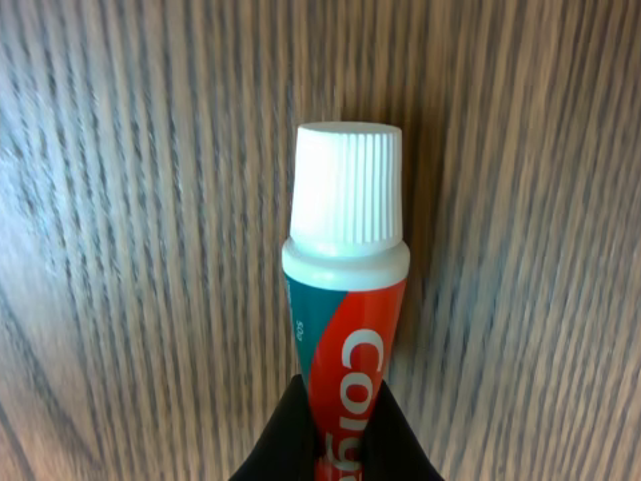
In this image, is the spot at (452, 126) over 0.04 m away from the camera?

Yes

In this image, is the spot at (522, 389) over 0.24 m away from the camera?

No

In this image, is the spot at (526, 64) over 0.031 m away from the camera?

Yes

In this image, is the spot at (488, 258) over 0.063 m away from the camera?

Yes

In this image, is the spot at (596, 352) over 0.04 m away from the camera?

Yes

